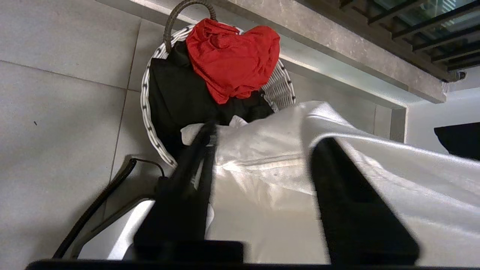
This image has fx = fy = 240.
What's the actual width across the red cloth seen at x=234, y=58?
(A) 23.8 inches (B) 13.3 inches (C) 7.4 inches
C
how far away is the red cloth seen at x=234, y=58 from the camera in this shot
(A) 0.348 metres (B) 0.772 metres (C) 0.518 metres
C
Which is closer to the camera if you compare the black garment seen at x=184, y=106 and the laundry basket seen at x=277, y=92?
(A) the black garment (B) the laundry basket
A
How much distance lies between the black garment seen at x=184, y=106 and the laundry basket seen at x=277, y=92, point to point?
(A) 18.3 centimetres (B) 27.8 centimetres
B
